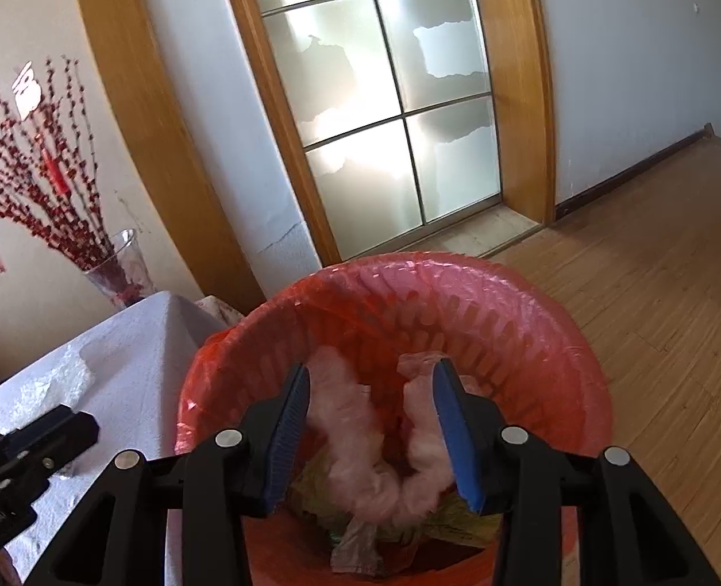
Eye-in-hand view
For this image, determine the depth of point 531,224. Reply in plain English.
The camera is 142.9 cm from point 531,224.
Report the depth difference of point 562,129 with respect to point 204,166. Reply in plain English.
36.2 cm.
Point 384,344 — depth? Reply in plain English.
It's roughly 34.4 cm from the lens.
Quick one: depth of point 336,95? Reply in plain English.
Roughly 108.5 cm.
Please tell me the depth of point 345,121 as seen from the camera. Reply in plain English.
It's roughly 115.1 cm from the lens.
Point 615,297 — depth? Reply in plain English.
100.2 cm, roughly.
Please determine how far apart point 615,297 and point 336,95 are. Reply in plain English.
Approximately 119.5 cm.
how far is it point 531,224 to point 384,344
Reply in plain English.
My estimate is 135.5 cm.
